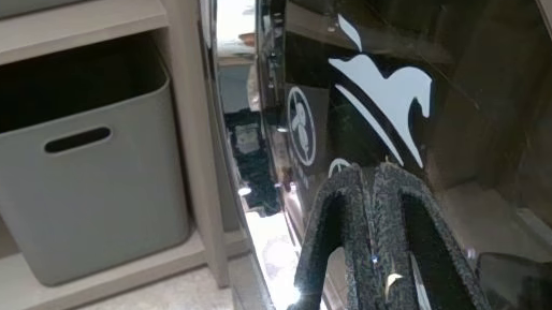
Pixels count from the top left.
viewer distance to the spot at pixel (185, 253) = 104.7 cm
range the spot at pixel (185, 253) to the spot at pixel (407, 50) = 78.2 cm
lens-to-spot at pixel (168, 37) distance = 81.6 cm
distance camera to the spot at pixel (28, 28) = 77.4 cm
